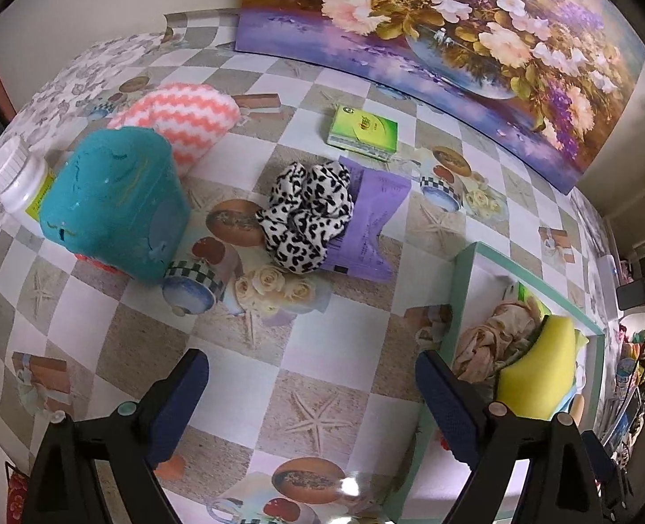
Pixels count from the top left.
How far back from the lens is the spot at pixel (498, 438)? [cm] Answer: 5.3 centimetres
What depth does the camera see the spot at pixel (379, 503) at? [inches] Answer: 5.7 inches
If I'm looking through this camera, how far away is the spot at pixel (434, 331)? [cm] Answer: 20.2 centimetres
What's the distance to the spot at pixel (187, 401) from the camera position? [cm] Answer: 8.1 centimetres
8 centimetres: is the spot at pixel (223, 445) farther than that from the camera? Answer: yep
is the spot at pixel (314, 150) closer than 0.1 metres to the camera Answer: nope
